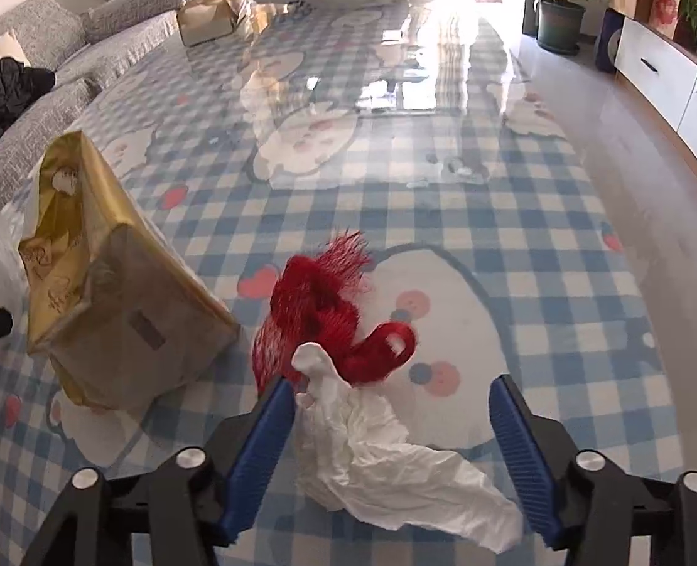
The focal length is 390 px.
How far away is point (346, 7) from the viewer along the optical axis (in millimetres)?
514

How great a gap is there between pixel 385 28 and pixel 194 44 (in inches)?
13.01

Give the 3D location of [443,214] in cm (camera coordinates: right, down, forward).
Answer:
(5.1, -3.8, 20.5)

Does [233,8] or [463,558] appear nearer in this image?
[463,558]

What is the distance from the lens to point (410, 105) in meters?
0.28

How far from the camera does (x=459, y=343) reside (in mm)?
158

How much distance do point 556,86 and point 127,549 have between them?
1713mm

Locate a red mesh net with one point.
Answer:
(329, 306)

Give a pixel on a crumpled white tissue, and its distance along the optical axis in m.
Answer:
[385,462], 0.099 m

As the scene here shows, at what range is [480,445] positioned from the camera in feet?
0.43

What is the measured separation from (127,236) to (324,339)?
0.08 meters

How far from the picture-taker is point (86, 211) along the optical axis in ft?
0.40

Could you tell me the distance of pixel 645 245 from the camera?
0.76 meters

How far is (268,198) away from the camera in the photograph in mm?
234

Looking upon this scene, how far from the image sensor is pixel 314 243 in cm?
20.5

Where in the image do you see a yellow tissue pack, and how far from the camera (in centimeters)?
(115,287), 10.7 centimeters

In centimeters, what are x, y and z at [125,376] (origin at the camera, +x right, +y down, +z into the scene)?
(-8.5, 3.4, 12.7)

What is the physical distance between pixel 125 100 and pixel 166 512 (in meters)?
0.54

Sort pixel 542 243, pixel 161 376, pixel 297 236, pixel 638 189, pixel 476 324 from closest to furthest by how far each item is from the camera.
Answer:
pixel 161 376 → pixel 476 324 → pixel 542 243 → pixel 297 236 → pixel 638 189

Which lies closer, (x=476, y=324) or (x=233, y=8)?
(x=476, y=324)
